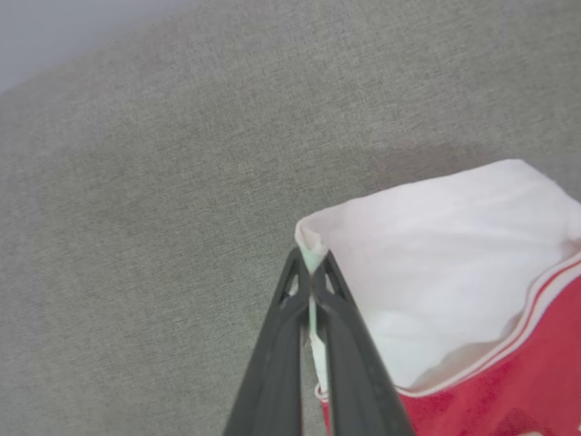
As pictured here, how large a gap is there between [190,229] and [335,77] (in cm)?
13.8

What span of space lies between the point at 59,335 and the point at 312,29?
0.898 ft

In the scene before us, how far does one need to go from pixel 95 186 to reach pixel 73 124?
0.157 feet

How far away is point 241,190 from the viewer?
196 mm

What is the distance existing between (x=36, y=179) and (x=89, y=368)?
13.7 cm

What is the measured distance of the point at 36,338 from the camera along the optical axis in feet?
0.712

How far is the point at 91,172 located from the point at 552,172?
1.010ft

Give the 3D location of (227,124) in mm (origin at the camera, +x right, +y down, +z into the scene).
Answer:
(-42, -62, 198)

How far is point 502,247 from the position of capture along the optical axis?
0.590ft

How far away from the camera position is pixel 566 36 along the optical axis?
17.9 cm

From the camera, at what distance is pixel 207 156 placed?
19.9cm

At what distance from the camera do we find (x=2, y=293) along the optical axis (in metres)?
0.221

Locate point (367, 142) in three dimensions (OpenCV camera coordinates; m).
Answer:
(0.049, -0.049, 0.188)

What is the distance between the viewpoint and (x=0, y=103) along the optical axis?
0.222 meters

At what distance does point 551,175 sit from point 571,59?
0.083 m

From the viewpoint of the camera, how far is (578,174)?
17.5cm

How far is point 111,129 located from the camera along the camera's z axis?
20.8 cm

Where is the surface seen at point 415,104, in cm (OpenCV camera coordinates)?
(8.1, -7.4, 18.6)
